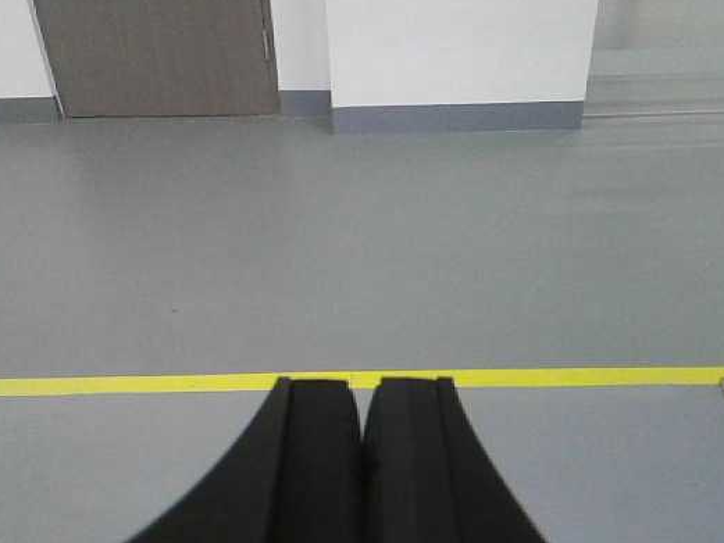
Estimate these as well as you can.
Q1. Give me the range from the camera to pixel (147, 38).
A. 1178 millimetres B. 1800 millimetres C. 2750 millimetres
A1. C

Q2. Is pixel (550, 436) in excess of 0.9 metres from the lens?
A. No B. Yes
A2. B

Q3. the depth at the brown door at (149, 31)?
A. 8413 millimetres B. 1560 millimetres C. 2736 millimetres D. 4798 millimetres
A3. C

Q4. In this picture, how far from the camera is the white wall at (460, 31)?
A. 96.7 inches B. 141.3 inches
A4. A

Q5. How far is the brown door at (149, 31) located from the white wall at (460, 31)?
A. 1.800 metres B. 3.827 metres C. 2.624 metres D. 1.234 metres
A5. D

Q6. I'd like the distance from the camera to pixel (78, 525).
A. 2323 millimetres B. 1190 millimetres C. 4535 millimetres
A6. B

